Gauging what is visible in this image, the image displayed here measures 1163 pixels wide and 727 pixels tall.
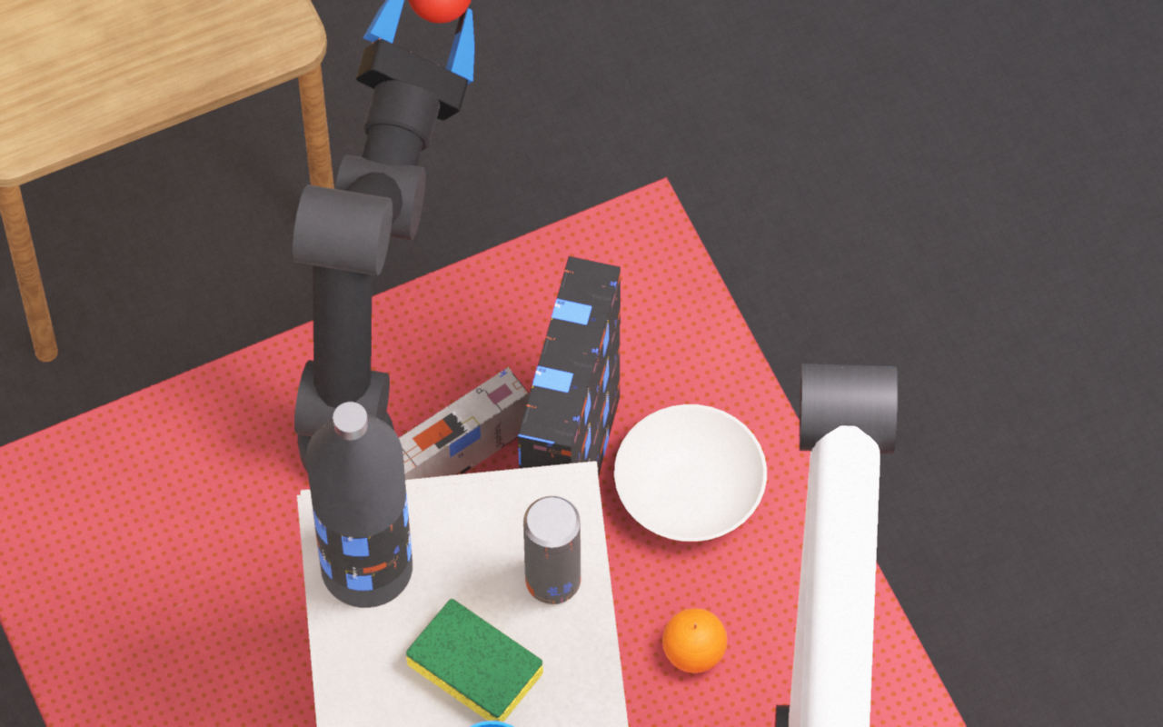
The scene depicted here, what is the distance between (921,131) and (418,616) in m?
1.649

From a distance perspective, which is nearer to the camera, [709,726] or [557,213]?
[709,726]

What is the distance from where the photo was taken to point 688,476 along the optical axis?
14.948 ft

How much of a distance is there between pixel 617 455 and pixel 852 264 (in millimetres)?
1070

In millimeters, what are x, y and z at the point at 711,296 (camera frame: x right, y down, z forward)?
(138, -71, 4659)

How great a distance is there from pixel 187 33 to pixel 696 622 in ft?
3.701

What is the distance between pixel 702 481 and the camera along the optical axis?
455.4 centimetres

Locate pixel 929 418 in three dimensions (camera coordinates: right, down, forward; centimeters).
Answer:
(42.8, 6.8, 542.0)

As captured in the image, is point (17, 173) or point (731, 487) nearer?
point (731, 487)

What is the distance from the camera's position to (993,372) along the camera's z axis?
545.0 centimetres

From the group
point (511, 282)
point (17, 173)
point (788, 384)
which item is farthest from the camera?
point (788, 384)

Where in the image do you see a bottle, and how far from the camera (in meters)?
[360,508], 3.980 meters

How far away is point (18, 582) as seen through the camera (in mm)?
4508

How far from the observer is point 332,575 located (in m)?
4.133

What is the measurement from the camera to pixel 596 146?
5.603 meters

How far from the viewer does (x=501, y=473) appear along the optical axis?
423.5cm

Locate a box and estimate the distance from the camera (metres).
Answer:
(466, 430), 4.492 metres

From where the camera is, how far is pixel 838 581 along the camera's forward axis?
12.187ft

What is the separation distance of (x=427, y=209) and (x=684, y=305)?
3.168 ft
